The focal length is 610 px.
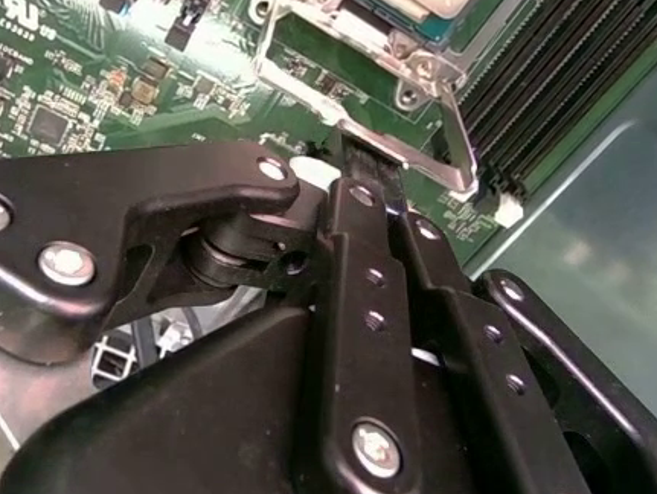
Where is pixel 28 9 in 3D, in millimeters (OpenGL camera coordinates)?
(-94, 74, -179)

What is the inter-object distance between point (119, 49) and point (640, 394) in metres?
0.181

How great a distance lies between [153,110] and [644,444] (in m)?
0.169

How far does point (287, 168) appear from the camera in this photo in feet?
0.386

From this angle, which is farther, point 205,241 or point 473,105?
point 473,105

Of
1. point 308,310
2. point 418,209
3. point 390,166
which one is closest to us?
point 308,310

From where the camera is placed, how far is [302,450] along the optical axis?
0.215ft

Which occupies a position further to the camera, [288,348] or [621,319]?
[621,319]

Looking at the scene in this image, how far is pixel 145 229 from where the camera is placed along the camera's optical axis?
0.089 m

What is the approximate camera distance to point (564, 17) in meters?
0.185

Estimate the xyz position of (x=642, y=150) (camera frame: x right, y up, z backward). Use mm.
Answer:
(100, 31, -192)

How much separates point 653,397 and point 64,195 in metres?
0.147

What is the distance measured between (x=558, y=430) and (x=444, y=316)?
0.082ft

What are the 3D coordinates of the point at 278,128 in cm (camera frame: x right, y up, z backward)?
(-1.7, 4.1, -20.7)

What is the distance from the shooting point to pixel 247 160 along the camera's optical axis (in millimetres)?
111

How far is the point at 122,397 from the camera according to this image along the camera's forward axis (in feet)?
0.207

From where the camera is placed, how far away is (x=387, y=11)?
0.179m

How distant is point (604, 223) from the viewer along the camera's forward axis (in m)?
0.195

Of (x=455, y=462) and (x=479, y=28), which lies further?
(x=479, y=28)

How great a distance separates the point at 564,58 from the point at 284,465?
0.568 ft

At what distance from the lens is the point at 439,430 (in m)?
0.083

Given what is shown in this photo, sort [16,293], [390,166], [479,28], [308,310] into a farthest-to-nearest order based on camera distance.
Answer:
[479,28] > [390,166] > [308,310] > [16,293]
